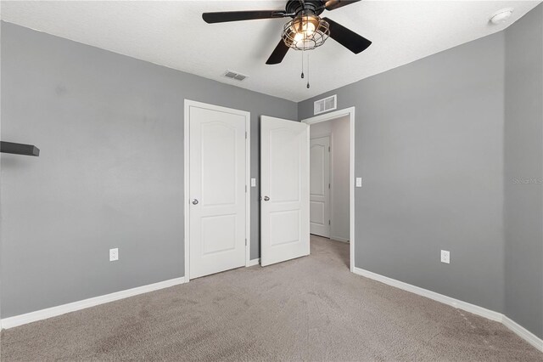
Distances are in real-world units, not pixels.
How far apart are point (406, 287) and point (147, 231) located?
285 centimetres

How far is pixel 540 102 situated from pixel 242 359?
108 inches

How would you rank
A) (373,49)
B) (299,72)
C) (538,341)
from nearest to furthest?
1. (538,341)
2. (373,49)
3. (299,72)

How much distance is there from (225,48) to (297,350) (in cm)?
261

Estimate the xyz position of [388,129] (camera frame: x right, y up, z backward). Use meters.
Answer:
(1.34, 0.59, -2.88)

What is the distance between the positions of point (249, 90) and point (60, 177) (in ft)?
7.70

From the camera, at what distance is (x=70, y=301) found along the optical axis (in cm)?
225

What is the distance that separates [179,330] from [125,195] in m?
1.39

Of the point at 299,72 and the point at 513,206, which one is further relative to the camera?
the point at 299,72

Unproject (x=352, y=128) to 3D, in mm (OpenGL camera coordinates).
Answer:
(1044, 673, -3230)

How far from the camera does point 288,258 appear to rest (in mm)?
3662

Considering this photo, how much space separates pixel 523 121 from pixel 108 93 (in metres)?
3.59

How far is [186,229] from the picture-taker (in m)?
2.92

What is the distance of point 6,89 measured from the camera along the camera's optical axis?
2010 mm

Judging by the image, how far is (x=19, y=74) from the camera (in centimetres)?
206

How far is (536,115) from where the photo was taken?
1818 mm

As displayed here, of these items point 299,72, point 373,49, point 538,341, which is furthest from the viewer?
point 299,72

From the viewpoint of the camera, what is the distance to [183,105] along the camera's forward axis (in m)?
2.91

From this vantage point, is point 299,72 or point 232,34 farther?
point 299,72

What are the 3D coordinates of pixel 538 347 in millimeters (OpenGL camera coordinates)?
(1868, -1167, -1755)

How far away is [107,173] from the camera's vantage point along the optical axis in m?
2.44

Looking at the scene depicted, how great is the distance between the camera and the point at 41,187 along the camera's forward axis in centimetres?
214

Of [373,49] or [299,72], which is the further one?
[299,72]
